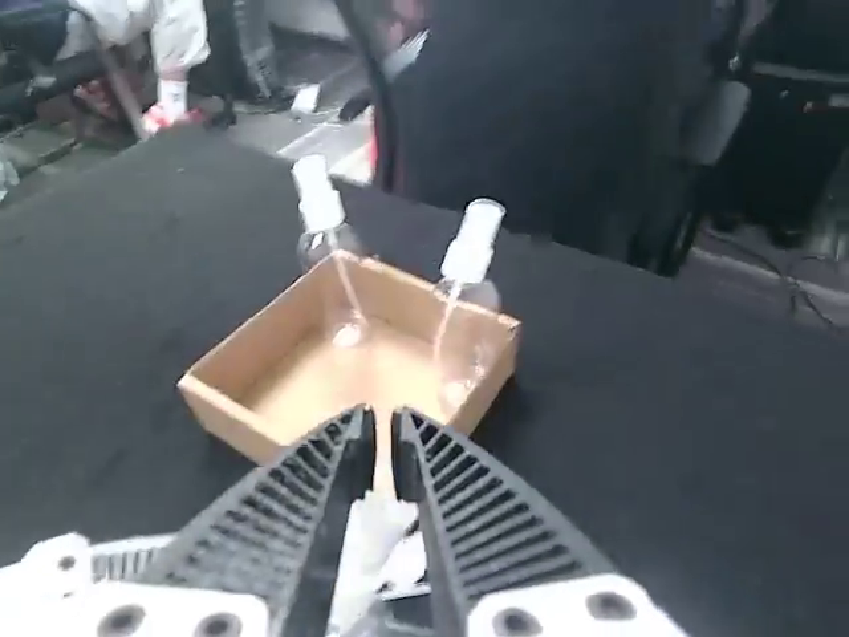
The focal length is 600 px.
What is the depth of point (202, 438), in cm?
38.9
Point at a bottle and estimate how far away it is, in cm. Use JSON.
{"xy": [352, 321], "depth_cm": 43.8}
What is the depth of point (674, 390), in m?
0.380
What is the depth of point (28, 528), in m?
0.352
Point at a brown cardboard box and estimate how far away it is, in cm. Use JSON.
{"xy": [275, 378], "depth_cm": 41.2}
